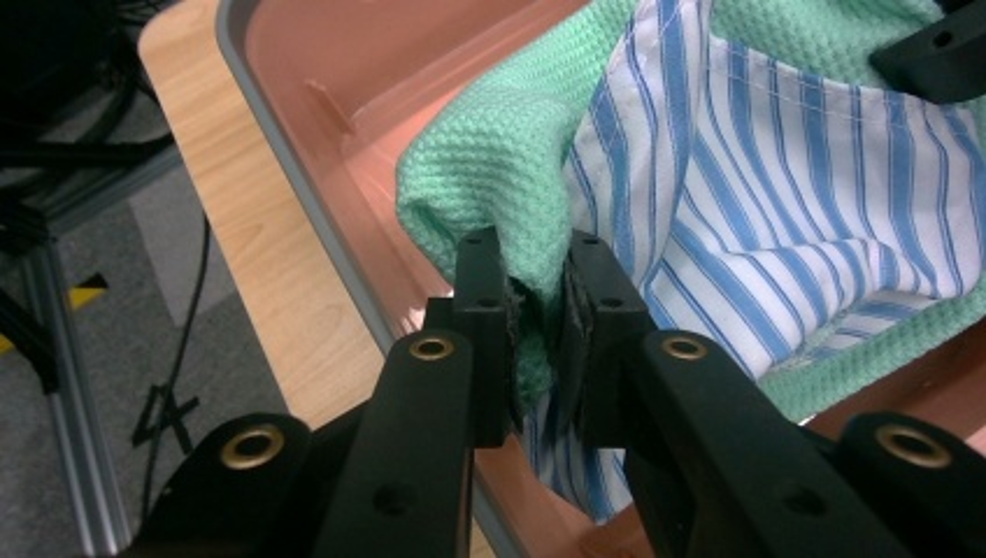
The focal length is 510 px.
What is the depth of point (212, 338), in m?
0.966
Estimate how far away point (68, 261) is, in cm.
108.3
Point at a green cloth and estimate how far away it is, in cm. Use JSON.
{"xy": [480, 180], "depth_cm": 9.8}
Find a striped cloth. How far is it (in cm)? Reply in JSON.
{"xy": [777, 187], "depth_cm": 11.8}
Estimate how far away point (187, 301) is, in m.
1.003
